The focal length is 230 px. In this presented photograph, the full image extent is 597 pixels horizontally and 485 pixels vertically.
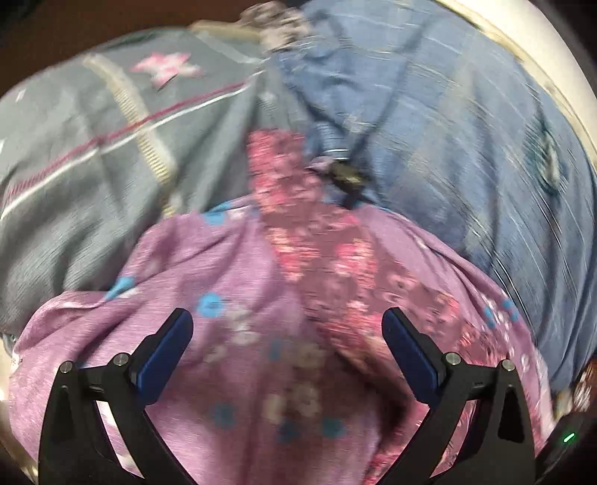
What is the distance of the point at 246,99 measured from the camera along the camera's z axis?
221mm

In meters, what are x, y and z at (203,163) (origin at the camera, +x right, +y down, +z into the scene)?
(-0.074, -0.070, 0.184)

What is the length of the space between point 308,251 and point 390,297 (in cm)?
9.8

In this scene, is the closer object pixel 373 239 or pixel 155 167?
pixel 155 167

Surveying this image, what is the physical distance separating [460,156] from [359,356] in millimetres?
323

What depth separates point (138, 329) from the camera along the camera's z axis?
4.15 inches

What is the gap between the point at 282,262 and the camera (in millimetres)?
186

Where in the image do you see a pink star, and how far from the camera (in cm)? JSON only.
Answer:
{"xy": [165, 67], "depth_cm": 16.4}

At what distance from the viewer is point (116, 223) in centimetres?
12.4

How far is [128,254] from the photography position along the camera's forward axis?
0.130m

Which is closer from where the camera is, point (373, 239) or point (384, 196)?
point (373, 239)

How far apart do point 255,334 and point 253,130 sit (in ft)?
0.668

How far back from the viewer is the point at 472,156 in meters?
0.250

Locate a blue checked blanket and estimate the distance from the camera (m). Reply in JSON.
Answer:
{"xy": [455, 149], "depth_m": 0.260}

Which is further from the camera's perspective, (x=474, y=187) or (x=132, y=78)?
(x=474, y=187)

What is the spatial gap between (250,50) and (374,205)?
0.330 meters

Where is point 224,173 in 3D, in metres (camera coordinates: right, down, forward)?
(-0.057, -0.064, 0.197)

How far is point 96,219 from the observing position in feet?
0.370

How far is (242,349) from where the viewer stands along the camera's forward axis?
0.140 m
